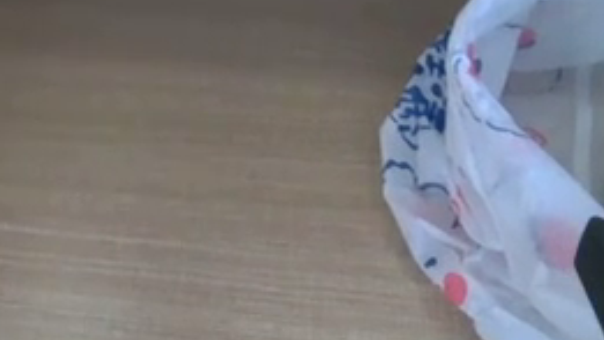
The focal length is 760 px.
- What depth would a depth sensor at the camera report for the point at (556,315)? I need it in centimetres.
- 32.8 centimeters
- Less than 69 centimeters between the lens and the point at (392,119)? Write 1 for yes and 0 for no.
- 1
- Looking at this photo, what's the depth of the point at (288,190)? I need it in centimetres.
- 40.9 centimeters
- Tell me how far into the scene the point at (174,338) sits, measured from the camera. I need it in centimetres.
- 34.1 centimeters
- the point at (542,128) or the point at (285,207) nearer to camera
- the point at (285,207)
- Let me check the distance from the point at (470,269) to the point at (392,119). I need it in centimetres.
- 10.1 centimeters
